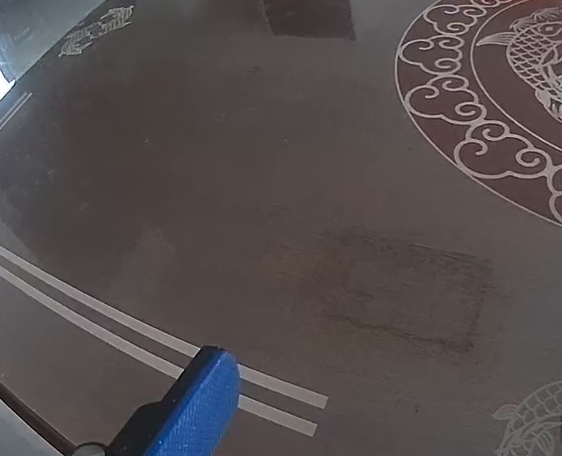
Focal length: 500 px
distance camera to the spot at (177, 172) (centimeters):
32.8
camera range to the spot at (378, 251) (centimeters):
24.3
depth offset the spot at (113, 110) relative to the spot at (336, 320) (centimeters):
18.0
measured distance the spot at (113, 110) to the spot at (395, 369) (centimeters):
32.5
